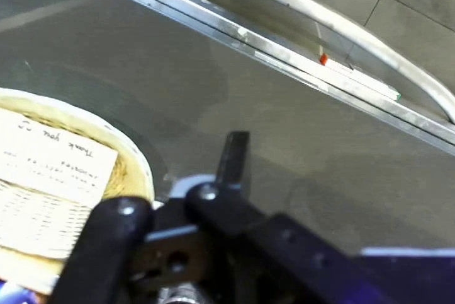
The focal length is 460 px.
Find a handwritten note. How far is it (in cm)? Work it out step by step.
Pixel: (36, 155)
Edge pixels: (36, 190), (57, 129)
Span in pixels = √((57 - 36)² + (190 - 129)²) = 65 px
Physical span ≈ 7.1 cm
Depth = focal length · physical span / span in pixels = 460 · 7.1 / 65 = 50.2 cm
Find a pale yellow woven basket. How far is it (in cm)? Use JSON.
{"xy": [26, 220], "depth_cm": 47.3}
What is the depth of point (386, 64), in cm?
58.3
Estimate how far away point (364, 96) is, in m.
0.52
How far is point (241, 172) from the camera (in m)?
0.13
